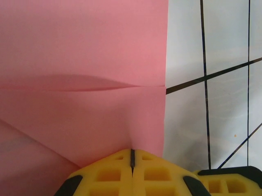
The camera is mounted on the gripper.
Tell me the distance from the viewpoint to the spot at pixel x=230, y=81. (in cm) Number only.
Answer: 17.0
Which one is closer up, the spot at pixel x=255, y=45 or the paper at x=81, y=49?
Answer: paper at x=81, y=49
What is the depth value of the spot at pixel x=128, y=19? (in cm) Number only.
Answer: 8.7
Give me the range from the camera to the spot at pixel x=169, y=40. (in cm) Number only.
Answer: 10.8
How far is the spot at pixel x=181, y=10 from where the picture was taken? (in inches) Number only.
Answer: 4.4
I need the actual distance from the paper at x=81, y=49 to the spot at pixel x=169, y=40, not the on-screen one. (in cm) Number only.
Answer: 6.2
